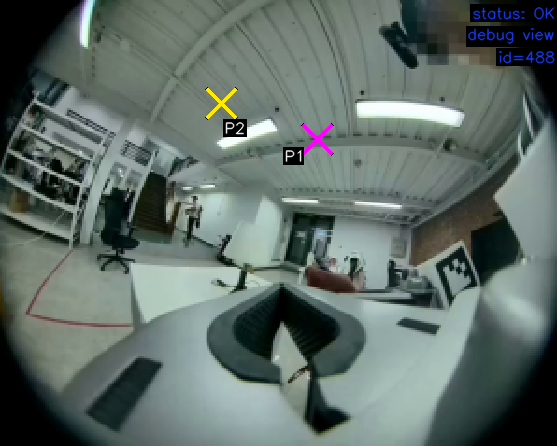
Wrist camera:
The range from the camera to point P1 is 6.6ft.
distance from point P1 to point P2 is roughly 5.6ft
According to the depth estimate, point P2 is 5.2ft from the camera.
